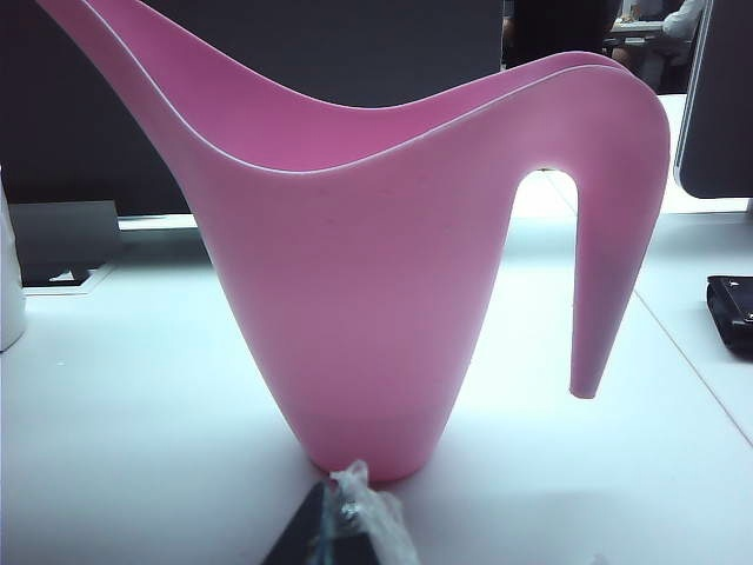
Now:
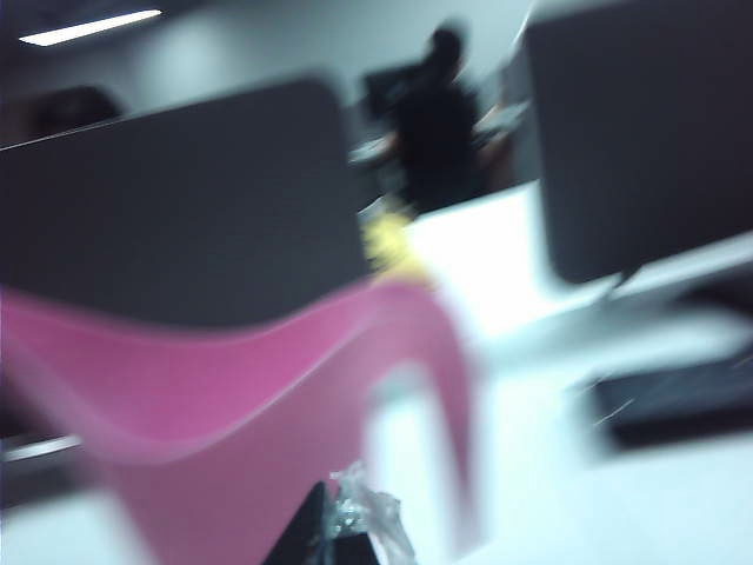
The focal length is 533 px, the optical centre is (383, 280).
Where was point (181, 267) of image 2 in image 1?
[295, 64]
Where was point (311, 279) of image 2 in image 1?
hidden
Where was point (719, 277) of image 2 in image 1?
out of view
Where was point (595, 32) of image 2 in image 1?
out of view
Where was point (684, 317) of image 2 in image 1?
out of view
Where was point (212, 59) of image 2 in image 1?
out of view
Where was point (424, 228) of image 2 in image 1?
hidden
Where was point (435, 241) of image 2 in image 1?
hidden
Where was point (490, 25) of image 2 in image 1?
out of view
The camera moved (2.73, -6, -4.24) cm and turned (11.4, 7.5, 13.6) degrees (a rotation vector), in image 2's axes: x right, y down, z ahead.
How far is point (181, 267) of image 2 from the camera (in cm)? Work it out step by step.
Same point in image 1: (295, 64)
Lens distortion: small
Without the rotation = (295, 64) rotated by (-11.4, -7.5, -13.6) degrees = (193, 207)
Shift in y = 207 - 267 = -60 px
Pixels from centre = 207 - 280 = -73 px
Depth = (focal length × move down - pixels from centre × move ahead) / shift = (533 × (-6) - (-73) × (-4.24)) / (-60) = (-3198 - 309.52) / (-60) = -3507.52 / (-60) = 58.5 cm
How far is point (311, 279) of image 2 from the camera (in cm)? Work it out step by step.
Same point in image 1: hidden, so can't triangulate
Depth by eye ≈ 62.8 cm
